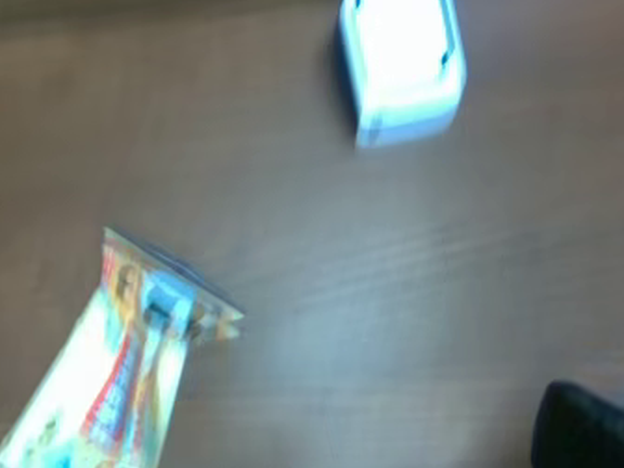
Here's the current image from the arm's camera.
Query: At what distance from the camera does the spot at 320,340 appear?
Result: 20.3 inches.
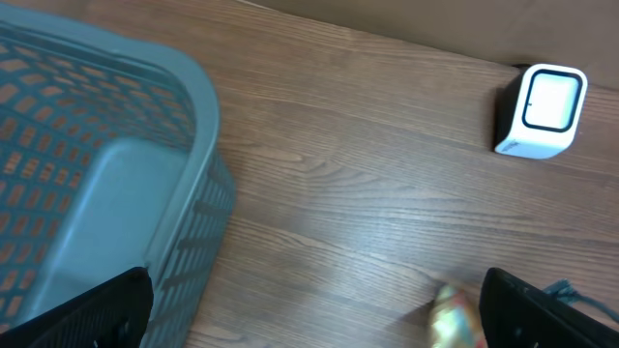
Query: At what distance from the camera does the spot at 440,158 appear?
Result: 20.3 inches.
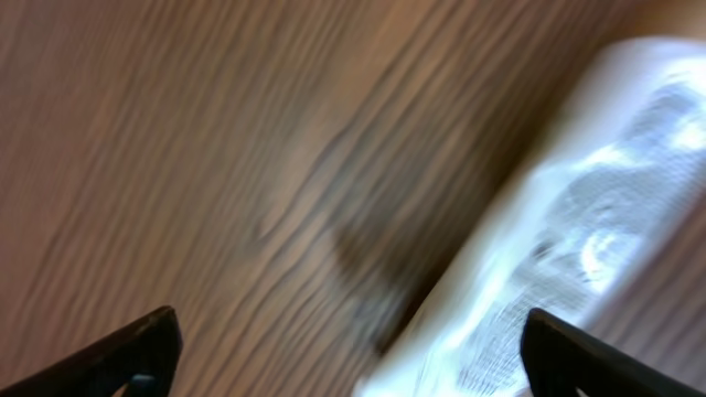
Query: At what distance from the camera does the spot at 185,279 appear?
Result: 8.5 inches.
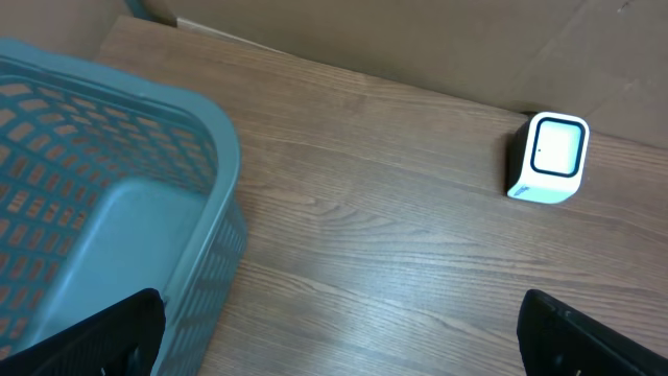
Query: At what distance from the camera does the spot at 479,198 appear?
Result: 22.0 inches.
